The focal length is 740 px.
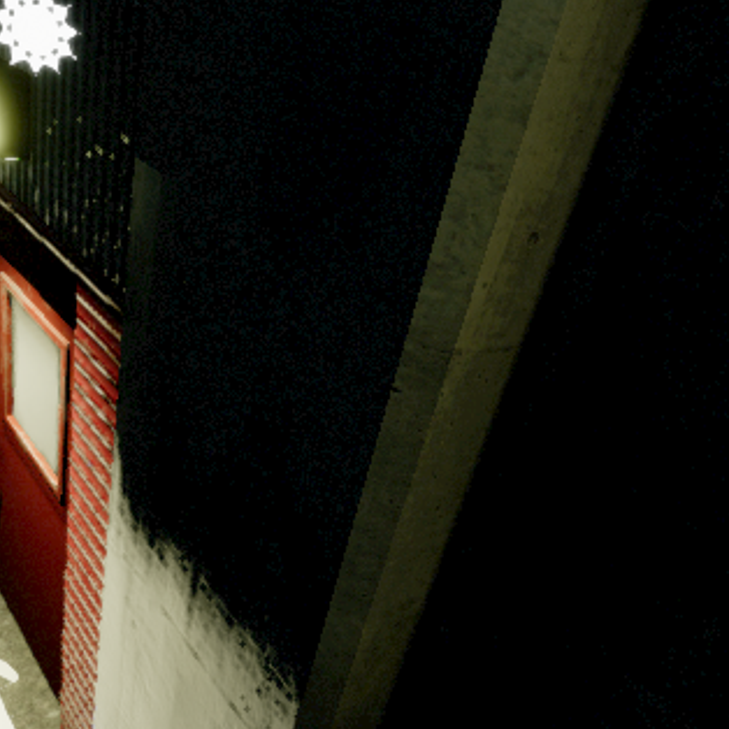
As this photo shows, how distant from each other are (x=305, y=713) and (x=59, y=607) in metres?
2.60

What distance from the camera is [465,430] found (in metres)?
1.20

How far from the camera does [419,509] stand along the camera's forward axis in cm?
122

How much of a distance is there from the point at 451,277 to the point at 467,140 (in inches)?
6.7

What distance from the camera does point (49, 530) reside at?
346 centimetres

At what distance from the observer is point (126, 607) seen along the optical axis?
1996 millimetres

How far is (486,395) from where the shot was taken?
1.20m

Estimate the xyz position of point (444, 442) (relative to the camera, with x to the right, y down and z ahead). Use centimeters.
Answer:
(13, 13, 118)

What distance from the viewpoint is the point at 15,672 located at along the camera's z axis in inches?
151

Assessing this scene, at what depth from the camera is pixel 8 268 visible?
3452 millimetres

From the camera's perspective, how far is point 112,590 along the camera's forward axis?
2.06m

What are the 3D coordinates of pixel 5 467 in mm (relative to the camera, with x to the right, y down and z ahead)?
(-1939, 575, 3901)

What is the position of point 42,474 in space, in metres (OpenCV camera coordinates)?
(-1.51, 0.53, 3.38)

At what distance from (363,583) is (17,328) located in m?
2.85

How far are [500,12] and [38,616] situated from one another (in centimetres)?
387

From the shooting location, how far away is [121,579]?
1998mm
